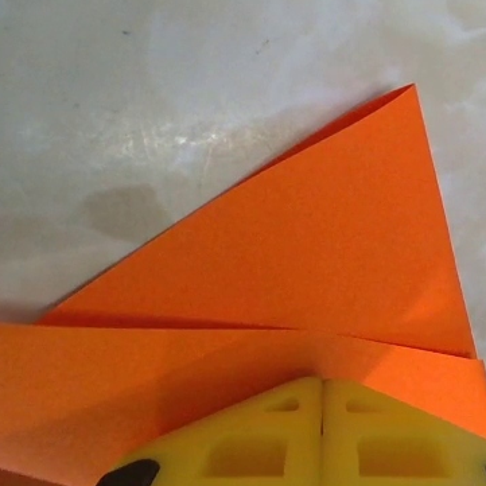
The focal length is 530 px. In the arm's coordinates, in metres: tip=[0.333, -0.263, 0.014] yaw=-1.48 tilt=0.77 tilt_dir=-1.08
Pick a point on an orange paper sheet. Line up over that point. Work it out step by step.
Orange paper sheet: at (39, 403)
Spot straight below the gripper: (314, 402)
Offset right in the image ≈ -0.045 m
Offset up in the image ≈ 0.017 m
Image right, in the arm's axes = (cos(yaw), sin(yaw)) = (cos(-1.48), sin(-1.48)) = (0.091, -0.996)
Image up, in the arm's axes = (-sin(yaw), cos(yaw)) = (0.996, 0.091)
Move = offset right × image right + offset up × image up = -0.045 × (0.091, -0.996) + 0.017 × (0.996, 0.091) = (0.013, 0.046) m
Target = tip + move = (0.333, -0.263) + (0.013, 0.046) = (0.346, -0.217) m
Distance to move = √(0.013² + 0.046²) = 0.048 m
Lined up to begin with (within 0.02 m)? 0.048 ≥ 0.02, so no
